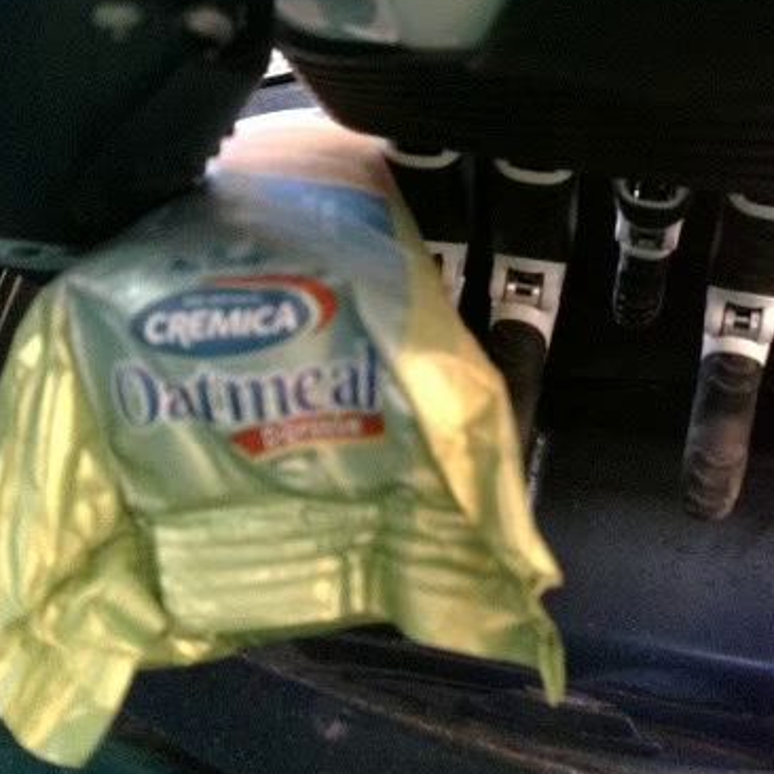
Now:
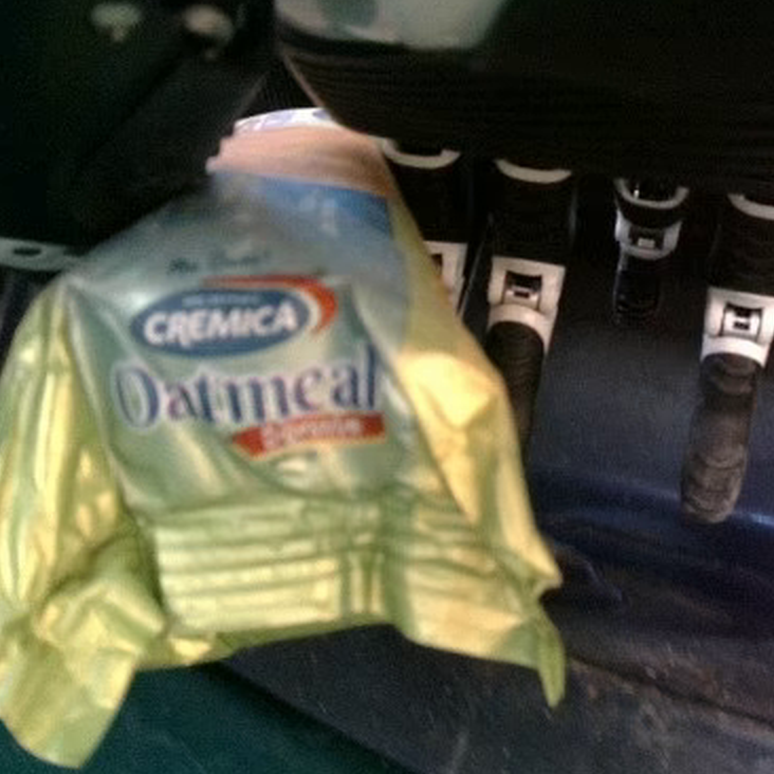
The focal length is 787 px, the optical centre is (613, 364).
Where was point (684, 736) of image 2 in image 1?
out of view
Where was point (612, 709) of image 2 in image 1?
out of view
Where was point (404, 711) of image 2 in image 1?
out of view
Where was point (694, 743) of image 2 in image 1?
out of view
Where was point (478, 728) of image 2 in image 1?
out of view
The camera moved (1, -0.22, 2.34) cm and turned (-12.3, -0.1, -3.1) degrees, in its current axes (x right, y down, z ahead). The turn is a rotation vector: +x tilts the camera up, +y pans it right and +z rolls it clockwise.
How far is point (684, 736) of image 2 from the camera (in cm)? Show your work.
Match in image 1: out of view, so can't triangulate
Depth by eye ~ 12.9 cm
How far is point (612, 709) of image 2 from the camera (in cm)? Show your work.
Match in image 1: out of view, so can't triangulate
Depth by eye ~ 13.6 cm
